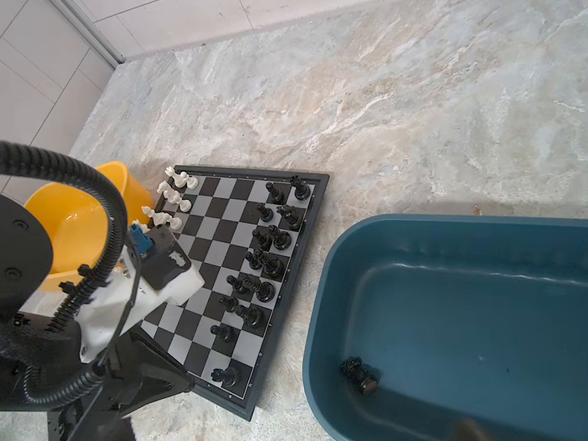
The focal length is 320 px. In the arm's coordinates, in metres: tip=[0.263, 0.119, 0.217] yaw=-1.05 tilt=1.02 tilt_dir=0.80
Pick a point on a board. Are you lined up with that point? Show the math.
Board: at (215, 238)
Spot straight below the gripper: (385, 438)
Offset right in the picture ≈ -0.173 m
Offset up in the picture ≈ 0.202 m
Picture right, in the arm's axes = (cos(yaw), sin(yaw)) = (cos(-1.05), sin(-1.05)) = (0.498, -0.867)
Picture up, in the arm's axes = (-sin(yaw), cos(yaw)) = (0.867, 0.498)
Move = offset right × picture right + offset up × picture up = -0.173 × (0.498, -0.867) + 0.202 × (0.867, 0.498) = (0.089, 0.251) m
Target = tip + move = (0.263, 0.119) + (0.089, 0.251) = (0.352, 0.370) m
Distance to move = √(0.089² + 0.251²) = 0.266 m
Lined up (within 0.02 m)? 0.266 ≥ 0.02, so no
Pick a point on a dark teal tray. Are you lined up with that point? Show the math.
Dark teal tray: at (579, 332)
Spot straight below the gripper: (385, 438)
Offset right in the picture ≈ 0.148 m
Offset up in the picture ≈ 0.063 m
Picture right, in the arm's axes = (cos(yaw), sin(yaw)) = (cos(-1.05), sin(-1.05)) = (0.498, -0.867)
Picture up, in the arm's axes = (-sin(yaw), cos(yaw)) = (0.867, 0.498)
Move = offset right × picture right + offset up × picture up = 0.148 × (0.498, -0.867) + 0.063 × (0.867, 0.498) = (0.128, -0.097) m
Target = tip + move = (0.263, 0.119) + (0.128, -0.097) = (0.391, 0.022) m
Distance to move = √(0.128² + (-0.097)²) = 0.161 m
Lined up (within 0.02 m)? 0.161 ≥ 0.02, so no
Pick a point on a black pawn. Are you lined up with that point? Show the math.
Black pawn: at (276, 194)
Spot straight below the gripper: (385, 438)
Offset right in the picture ≈ -0.090 m
Offset up in the picture ≈ 0.234 m
Picture right, in the arm's axes = (cos(yaw), sin(yaw)) = (cos(-1.05), sin(-1.05)) = (0.498, -0.867)
Picture up, in the arm's axes = (-sin(yaw), cos(yaw)) = (0.867, 0.498)
Move = offset right × picture right + offset up × picture up = -0.090 × (0.498, -0.867) + 0.234 × (0.867, 0.498) = (0.158, 0.195) m
Target = tip + move = (0.263, 0.119) + (0.158, 0.195) = (0.421, 0.314) m
Distance to move = √(0.158² + 0.195²) = 0.251 m
Lined up (within 0.02 m)? 0.251 ≥ 0.02, so no
